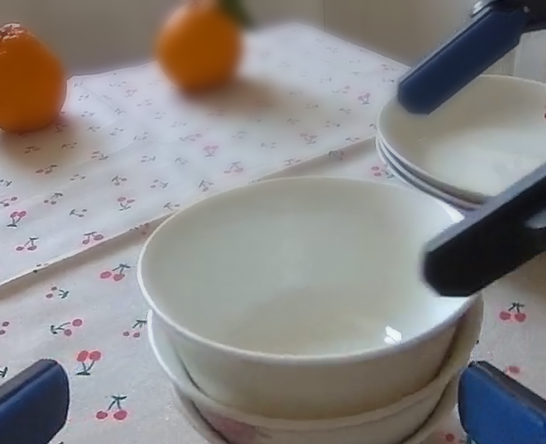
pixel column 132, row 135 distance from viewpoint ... 48.5 centimetres.
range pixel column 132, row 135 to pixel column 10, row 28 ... 14.4 centimetres.
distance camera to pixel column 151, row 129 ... 49.0 centimetres.
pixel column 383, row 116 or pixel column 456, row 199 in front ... Pixel column 456, row 199.
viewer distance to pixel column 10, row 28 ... 46.6 centimetres.
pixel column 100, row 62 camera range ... 118.6 centimetres.
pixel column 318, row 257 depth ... 23.1 centimetres.
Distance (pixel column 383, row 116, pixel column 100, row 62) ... 93.8 centimetres.
